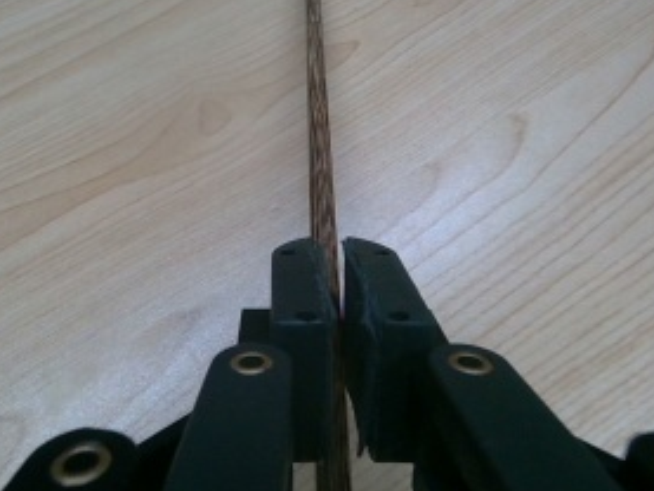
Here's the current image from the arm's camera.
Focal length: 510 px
> what's the real distance the wooden table at x=15, y=180 to point x=149, y=315
Roughly 68 mm
> Camera-to-point x=116, y=60 range?
Roughly 179 mm
> How far do you reckon the single brown chopstick at x=322, y=147 is from point x=166, y=253?
Roughly 56 mm
> How far back from the lens is point x=60, y=168?
Roughly 157 mm
